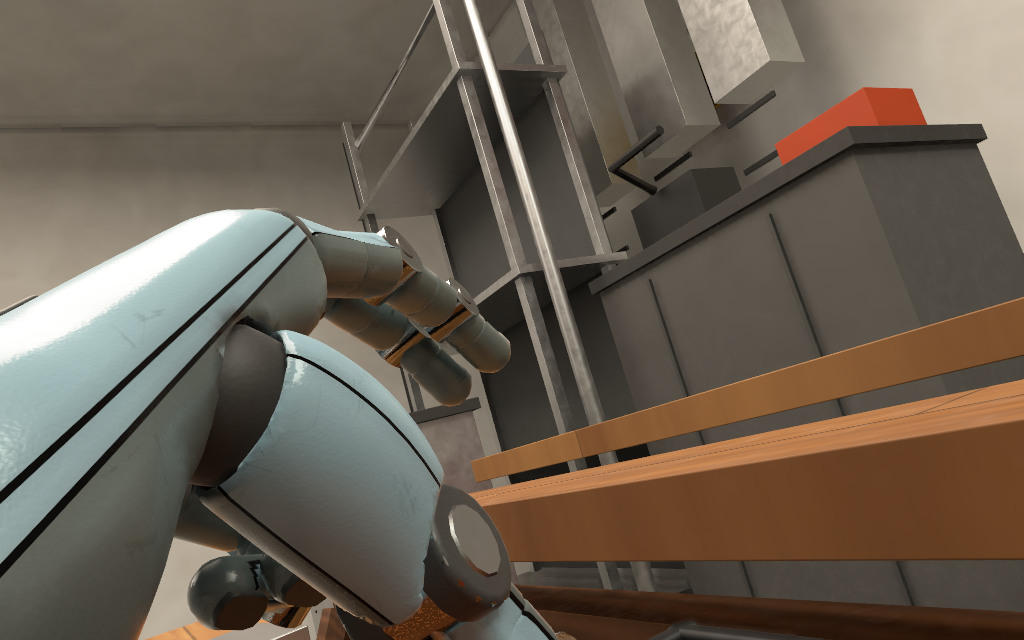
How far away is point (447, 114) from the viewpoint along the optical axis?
3270mm

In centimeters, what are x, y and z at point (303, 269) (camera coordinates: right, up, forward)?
(-3.9, 0.9, 13.4)

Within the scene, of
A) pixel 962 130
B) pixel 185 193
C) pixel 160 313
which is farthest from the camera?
pixel 185 193

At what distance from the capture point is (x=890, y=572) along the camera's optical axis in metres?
1.901

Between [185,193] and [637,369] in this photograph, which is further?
[185,193]

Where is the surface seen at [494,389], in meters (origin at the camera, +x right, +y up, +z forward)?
(-0.102, -0.404, 4.142)

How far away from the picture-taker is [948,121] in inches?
111.61

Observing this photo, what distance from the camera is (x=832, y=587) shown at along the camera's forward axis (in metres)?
2.065

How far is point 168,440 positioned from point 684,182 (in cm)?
257.5

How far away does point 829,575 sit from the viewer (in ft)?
6.785

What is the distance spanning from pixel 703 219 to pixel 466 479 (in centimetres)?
115.7

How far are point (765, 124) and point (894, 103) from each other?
1.606 m

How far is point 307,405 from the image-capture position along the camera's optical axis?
103 mm

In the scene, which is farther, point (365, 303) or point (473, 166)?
point (473, 166)

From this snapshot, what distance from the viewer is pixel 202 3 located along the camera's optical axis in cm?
440.7

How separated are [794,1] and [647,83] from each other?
758 millimetres

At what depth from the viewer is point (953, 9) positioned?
2.759m

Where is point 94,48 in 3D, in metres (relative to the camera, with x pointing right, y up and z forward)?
(-2.650, 1.723, 4.524)

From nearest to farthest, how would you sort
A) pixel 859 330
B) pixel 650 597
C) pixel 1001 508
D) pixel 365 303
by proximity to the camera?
pixel 365 303 → pixel 1001 508 → pixel 650 597 → pixel 859 330

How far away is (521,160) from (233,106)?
145.52 inches

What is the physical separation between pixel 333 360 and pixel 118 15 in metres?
5.155

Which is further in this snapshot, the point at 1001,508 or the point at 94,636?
the point at 1001,508

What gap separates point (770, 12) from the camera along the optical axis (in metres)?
2.940
